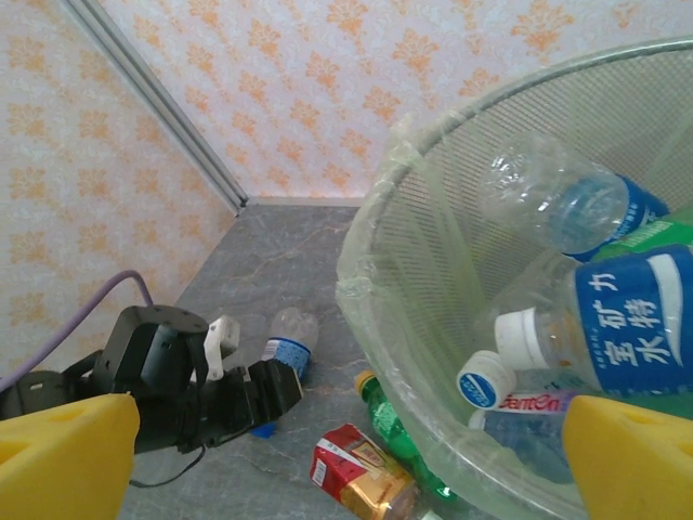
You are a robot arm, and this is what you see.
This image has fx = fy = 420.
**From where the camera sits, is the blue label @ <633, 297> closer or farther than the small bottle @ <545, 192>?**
Closer

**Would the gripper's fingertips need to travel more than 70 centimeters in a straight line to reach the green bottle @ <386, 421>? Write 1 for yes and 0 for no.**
0

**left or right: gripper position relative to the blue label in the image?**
Left

